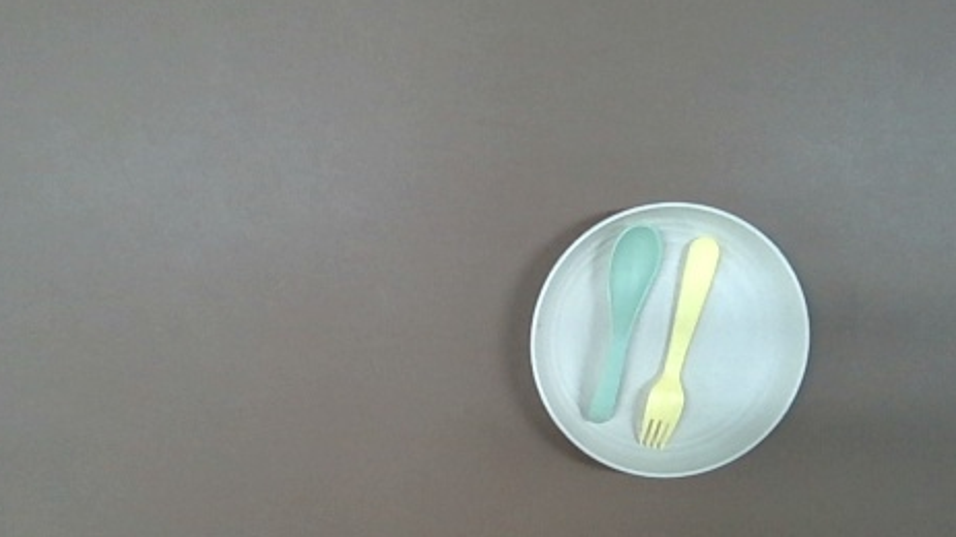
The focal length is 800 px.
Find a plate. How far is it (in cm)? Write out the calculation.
Pixel: (748, 358)
Endpoints: (531, 339), (808, 339)
Size in pixels = 808 - 531 = 277 px
Physical size ≈ 20.1 cm
Distance = focal length * physical size / size in pixels = 800 * 20.1 / 277 = 58.1 cm
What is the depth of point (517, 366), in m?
0.599
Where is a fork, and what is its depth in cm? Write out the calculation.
Pixel: (665, 401)
Endpoints: (653, 446), (710, 239)
Size in pixels = sqrt((710 - 653)^2 + (446 - 239)^2) = 215 px
Physical size ≈ 15.7 cm
Distance = focal length * physical size / size in pixels = 800 * 15.7 / 215 = 58.4 cm
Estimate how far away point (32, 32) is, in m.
0.573
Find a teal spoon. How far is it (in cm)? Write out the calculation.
Pixel: (636, 255)
Endpoints: (588, 416), (645, 228)
Size in pixels = sqrt((645 - 588)^2 + (416 - 228)^2) = 196 px
Physical size ≈ 14.3 cm
Distance = focal length * physical size / size in pixels = 800 * 14.3 / 196 = 58.4 cm
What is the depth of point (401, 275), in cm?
59.1
